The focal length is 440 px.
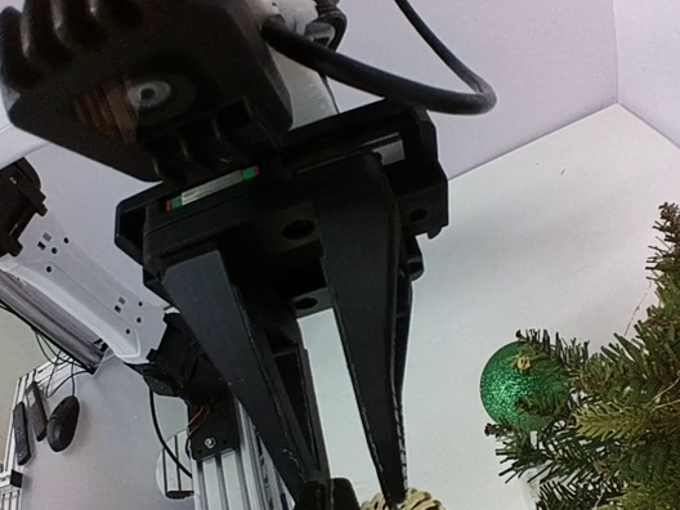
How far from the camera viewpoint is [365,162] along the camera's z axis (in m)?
0.117

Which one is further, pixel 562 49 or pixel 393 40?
pixel 562 49

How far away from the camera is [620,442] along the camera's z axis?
138 mm

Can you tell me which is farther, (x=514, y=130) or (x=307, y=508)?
(x=514, y=130)

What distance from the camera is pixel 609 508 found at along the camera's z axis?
0.392ft

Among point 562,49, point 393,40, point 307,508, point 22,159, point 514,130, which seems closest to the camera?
point 307,508

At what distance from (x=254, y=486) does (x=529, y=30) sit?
70.0 cm

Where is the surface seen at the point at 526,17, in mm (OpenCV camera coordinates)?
(260, -333, 523)

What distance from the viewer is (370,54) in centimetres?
52.0

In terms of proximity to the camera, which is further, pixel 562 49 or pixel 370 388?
pixel 562 49

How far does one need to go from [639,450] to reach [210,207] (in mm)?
166

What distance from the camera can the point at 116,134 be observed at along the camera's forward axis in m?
0.078

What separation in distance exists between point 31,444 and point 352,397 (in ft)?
2.112

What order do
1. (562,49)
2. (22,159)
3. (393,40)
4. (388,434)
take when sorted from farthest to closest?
(562,49), (393,40), (22,159), (388,434)

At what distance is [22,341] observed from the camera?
1.129 meters

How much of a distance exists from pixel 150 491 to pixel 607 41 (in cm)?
96.0

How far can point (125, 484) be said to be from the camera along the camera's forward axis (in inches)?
20.67

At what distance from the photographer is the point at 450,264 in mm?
573

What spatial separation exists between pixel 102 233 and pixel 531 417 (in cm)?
61.1

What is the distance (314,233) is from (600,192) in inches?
22.48

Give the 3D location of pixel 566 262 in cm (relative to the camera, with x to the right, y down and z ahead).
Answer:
(28.2, 0.7, 50.5)

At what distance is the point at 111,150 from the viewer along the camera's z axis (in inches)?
3.24

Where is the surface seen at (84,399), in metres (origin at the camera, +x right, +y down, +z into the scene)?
(-0.454, 0.254, 0.668)
